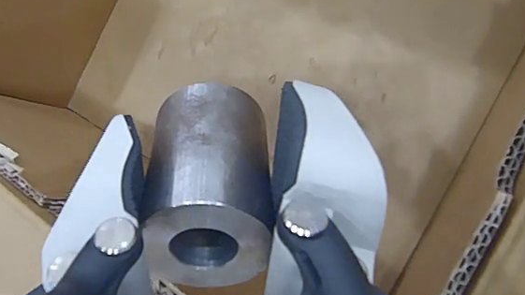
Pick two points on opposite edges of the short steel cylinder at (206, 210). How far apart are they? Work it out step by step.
Physical size ≈ 5.4 cm
Endpoints: (206, 82), (206, 287)
Size in the image = 287 − 82 = 205 px
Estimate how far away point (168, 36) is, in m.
0.361
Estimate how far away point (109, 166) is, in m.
0.107
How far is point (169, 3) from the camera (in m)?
0.365
